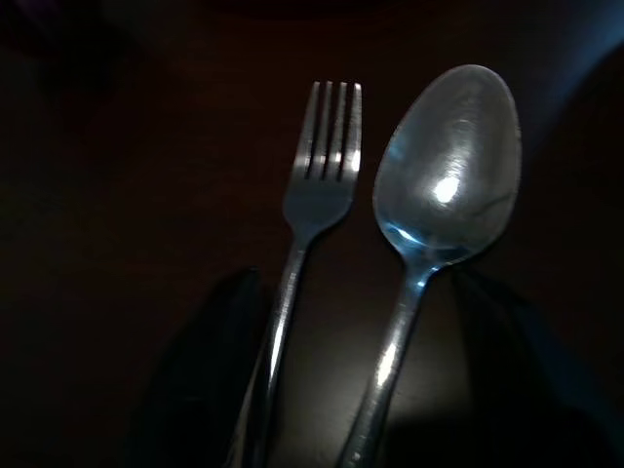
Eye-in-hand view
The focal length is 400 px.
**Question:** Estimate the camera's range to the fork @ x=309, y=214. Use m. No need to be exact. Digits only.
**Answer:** 0.12

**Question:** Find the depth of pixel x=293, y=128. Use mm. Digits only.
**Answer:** 139

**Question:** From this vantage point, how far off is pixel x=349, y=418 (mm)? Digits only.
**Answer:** 93

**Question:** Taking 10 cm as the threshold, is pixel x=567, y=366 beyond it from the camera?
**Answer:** no

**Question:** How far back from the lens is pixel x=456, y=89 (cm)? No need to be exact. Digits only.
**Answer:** 12

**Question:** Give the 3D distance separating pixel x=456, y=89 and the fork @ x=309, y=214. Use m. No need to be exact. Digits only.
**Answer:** 0.06

